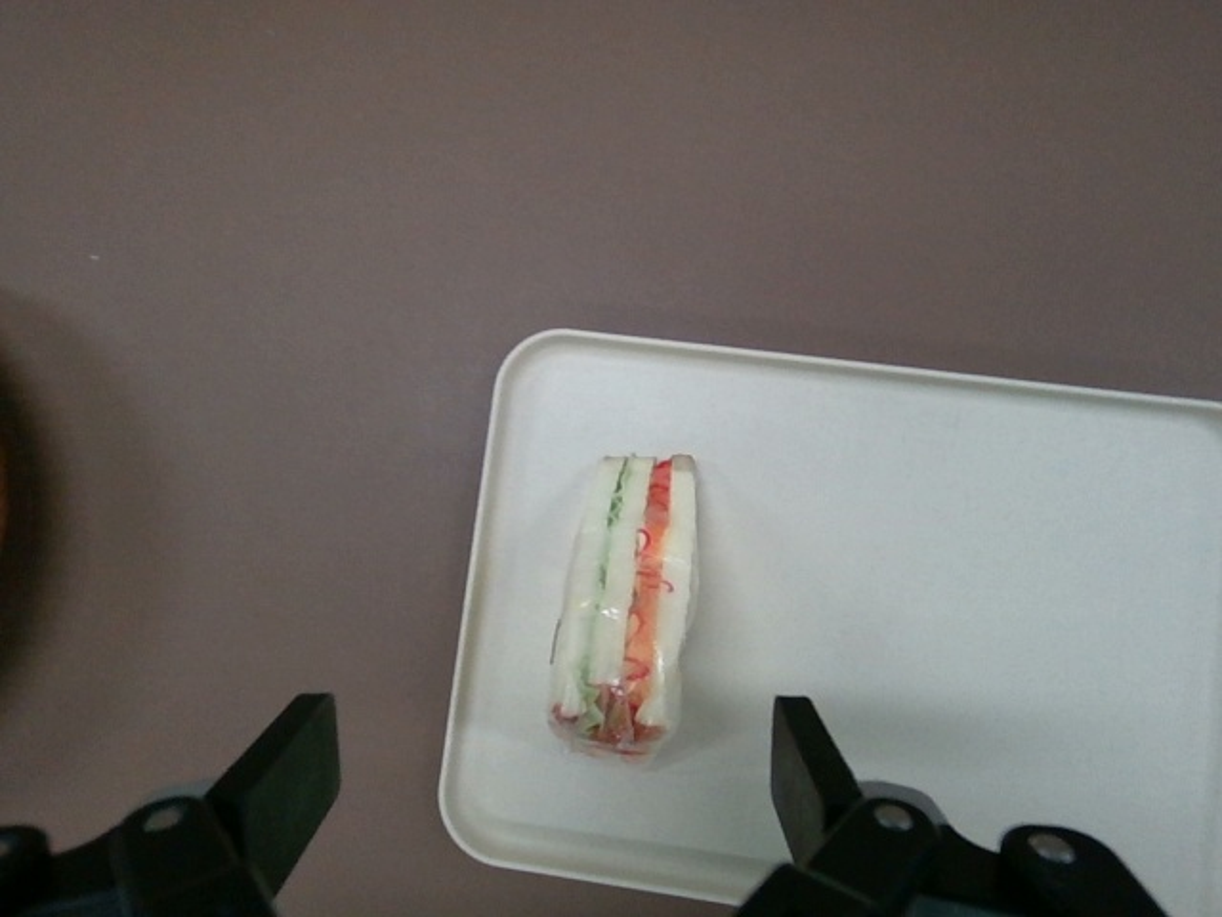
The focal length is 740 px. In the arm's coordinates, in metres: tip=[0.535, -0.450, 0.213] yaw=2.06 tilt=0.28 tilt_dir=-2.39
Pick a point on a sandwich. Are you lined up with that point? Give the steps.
Sandwich: at (627, 606)
Going straight down, the gripper lands at: (611, 630)
Offset right in the image ~ 0.006 m
Offset up in the image ~ 0.009 m
Image right, in the arm's axes = (cos(yaw), sin(yaw)) = (cos(2.06), sin(2.06)) = (-0.470, 0.883)
Image up, in the arm's axes = (-sin(yaw), cos(yaw)) = (-0.883, -0.470)
Move = offset right * image right + offset up * image up = 0.006 * (-0.470, 0.883) + 0.009 * (-0.883, -0.470) = (-0.011, 0.001) m
Target = tip + move = (0.535, -0.450) + (-0.011, 0.001) = (0.524, -0.449) m
Distance to move = sqrt((-0.011)**2 + 0.001**2) = 0.011 m
Lined up (within 0.02 m)? 0.011 < 0.02, so yes
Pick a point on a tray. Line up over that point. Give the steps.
Tray: at (953, 574)
Going straight down, the gripper lands at: (611, 630)
Offset right in the image ~ 0.161 m
Offset up in the image ~ 0.020 m
Image right, in the arm's axes = (cos(yaw), sin(yaw)) = (cos(2.06), sin(2.06)) = (-0.470, 0.883)
Image up, in the arm's axes = (-sin(yaw), cos(yaw)) = (-0.883, -0.470)
Move = offset right * image right + offset up * image up = 0.161 * (-0.470, 0.883) + 0.020 * (-0.883, -0.470) = (-0.093, 0.133) m
Target = tip + move = (0.535, -0.450) + (-0.093, 0.133) = (0.442, -0.317) m
Distance to move = sqrt((-0.093)**2 + 0.133**2) = 0.162 m
Lined up to begin with (within 0.02 m)? 0.162 >= 0.02, so no
